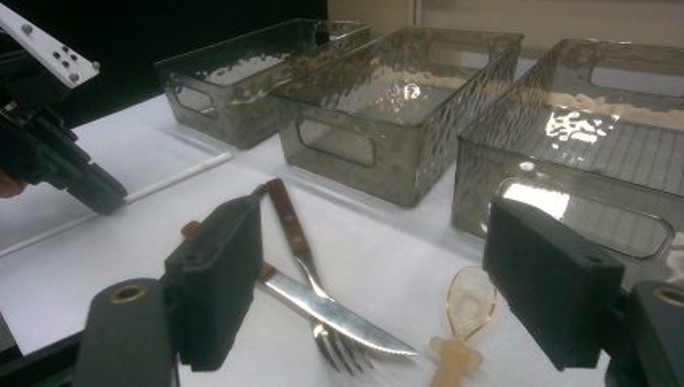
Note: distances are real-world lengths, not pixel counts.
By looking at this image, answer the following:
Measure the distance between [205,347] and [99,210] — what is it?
313 mm

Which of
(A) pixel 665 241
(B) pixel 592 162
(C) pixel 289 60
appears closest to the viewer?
(A) pixel 665 241

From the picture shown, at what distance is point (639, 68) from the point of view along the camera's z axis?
0.351 m

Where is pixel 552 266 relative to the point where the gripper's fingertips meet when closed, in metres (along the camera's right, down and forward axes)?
(0.036, 0.009, -0.038)

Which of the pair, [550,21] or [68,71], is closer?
[68,71]

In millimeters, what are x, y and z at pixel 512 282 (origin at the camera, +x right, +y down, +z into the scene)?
(44, 23, 89)

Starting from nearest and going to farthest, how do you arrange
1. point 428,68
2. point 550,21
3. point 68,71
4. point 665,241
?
point 665,241 → point 68,71 → point 428,68 → point 550,21

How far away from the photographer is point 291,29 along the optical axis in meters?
0.575

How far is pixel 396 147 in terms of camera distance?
0.260 metres

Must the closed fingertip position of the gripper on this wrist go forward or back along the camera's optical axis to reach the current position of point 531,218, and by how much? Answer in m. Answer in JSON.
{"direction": "back", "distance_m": 0.027}

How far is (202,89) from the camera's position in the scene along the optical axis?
374mm

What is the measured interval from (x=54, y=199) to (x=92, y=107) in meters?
0.271

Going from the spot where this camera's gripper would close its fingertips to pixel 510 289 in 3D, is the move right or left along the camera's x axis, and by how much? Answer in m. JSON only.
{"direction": "right", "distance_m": 0.035}

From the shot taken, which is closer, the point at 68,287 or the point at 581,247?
the point at 581,247

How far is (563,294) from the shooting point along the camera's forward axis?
0.236 ft

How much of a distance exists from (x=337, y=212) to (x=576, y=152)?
0.240 m

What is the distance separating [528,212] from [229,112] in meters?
0.336

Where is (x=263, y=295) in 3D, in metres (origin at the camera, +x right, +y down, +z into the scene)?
(-0.052, 0.069, 0.236)

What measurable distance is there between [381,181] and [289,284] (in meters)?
0.114

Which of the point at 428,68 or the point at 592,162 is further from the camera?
the point at 428,68

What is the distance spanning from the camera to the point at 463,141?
0.734 feet

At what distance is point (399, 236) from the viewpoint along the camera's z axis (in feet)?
0.883

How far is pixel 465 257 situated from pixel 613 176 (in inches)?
6.77

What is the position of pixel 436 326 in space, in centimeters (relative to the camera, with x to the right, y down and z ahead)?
(5.6, 7.9, 20.8)

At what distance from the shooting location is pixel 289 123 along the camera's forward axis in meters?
0.324

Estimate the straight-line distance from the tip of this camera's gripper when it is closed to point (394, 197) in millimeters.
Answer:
184

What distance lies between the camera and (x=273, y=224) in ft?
0.958
